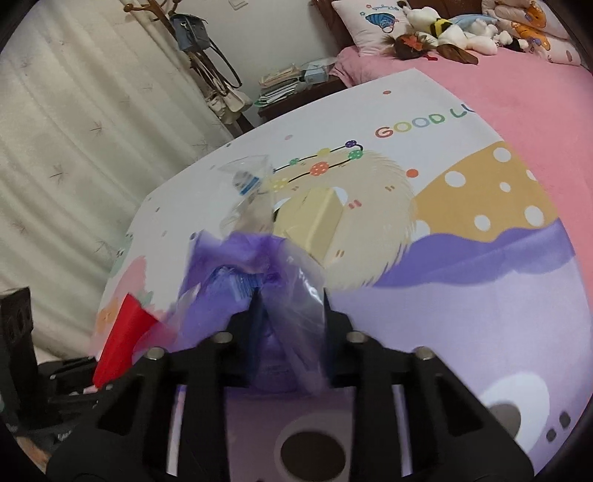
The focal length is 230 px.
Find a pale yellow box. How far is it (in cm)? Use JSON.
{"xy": [315, 219], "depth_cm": 15.4}
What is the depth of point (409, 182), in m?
0.157
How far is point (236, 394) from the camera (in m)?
0.124
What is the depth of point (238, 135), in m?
1.216
